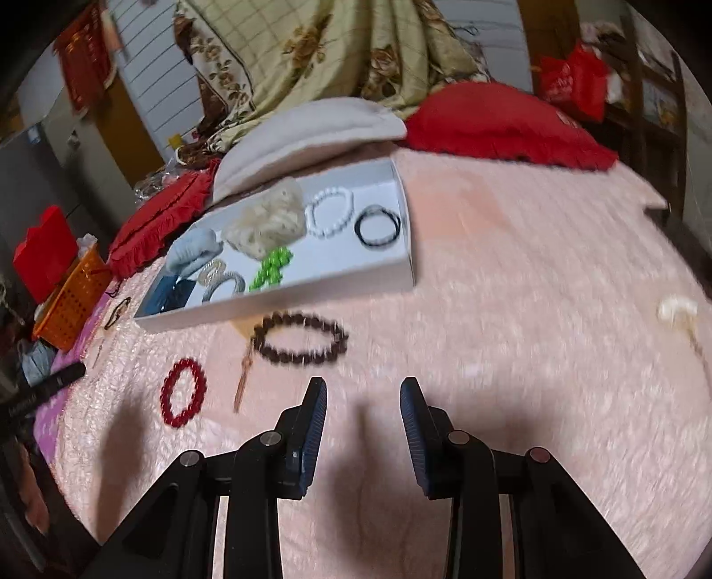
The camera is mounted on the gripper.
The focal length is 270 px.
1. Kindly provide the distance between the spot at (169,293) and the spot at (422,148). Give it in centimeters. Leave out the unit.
42.9
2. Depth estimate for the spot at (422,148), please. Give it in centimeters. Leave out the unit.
37.3
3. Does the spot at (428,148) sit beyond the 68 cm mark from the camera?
No
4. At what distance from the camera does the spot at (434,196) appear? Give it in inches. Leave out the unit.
11.2
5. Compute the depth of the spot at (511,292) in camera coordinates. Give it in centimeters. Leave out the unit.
18.2
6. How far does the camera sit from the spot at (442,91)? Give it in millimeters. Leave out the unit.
396
